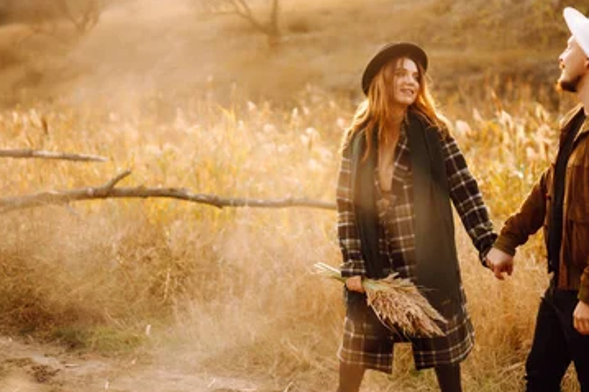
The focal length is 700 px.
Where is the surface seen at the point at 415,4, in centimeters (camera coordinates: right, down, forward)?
(458, -719, 2696)

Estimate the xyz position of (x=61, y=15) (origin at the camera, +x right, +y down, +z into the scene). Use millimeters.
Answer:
(-10789, -8321, 33329)

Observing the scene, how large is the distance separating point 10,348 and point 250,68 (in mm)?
18508

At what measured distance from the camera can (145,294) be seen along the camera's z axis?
538cm

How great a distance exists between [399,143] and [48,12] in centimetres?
3295

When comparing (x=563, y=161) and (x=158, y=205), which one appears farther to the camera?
(x=158, y=205)

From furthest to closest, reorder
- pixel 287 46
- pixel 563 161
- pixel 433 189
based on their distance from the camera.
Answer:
1. pixel 287 46
2. pixel 433 189
3. pixel 563 161

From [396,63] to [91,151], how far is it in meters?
4.98

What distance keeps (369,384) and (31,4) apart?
33.9m

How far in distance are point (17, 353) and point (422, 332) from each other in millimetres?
3030

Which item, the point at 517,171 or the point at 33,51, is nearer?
the point at 517,171

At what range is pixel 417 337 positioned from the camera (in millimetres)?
3271

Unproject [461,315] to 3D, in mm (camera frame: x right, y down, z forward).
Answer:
(820, 587, 3398)

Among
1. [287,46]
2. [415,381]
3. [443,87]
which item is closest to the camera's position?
[415,381]

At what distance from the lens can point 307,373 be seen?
4.41 metres

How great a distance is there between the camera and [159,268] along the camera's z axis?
18.5ft

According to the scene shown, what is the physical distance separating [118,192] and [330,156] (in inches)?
80.9

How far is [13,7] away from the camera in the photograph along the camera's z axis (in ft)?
114

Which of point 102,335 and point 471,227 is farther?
point 102,335

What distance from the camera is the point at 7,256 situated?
5.74m

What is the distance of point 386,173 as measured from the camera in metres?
3.38

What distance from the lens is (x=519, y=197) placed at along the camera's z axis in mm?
5303

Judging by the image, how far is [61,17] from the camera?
110ft
